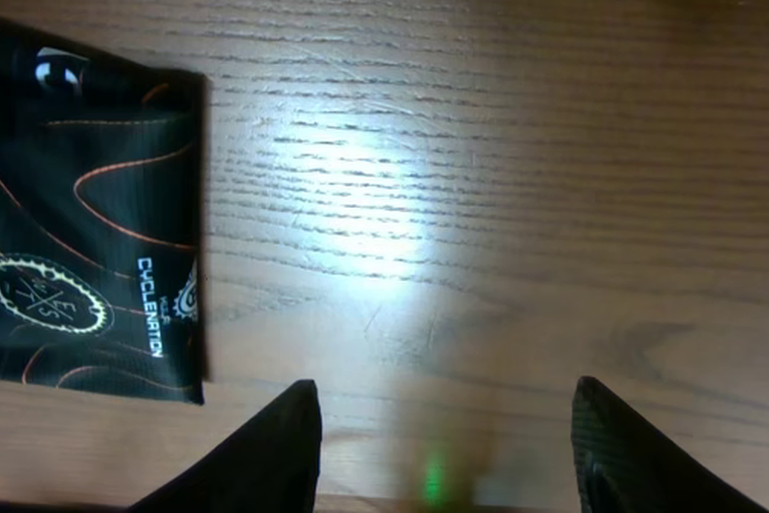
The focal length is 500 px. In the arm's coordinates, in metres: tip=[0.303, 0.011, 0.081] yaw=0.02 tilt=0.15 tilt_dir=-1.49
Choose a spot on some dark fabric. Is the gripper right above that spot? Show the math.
Dark fabric: at (80, 121)
Where the gripper would land: (443, 182)
Error right in the picture: about -0.112 m
Error up in the picture: about 0.026 m
Picture right, in the arm's axes = (cos(yaw), sin(yaw)) = (cos(0.02), sin(0.02)) = (1.000, 0.020)
Picture up, in the arm's axes = (-sin(yaw), cos(yaw)) = (-0.020, 1.000)
Move = error right * picture right + error up * picture up = -0.112 * (1.000, 0.020) + 0.026 * (-0.020, 1.000) = (-0.113, 0.024) m
New position = tip + move = (0.303, 0.011) + (-0.113, 0.024) = (0.190, 0.035) m
Length of the move = sqrt((-0.113)^2 + 0.024^2) = 0.116 m
Lined up (within 0.02 m)? 0.116 >= 0.02, so no
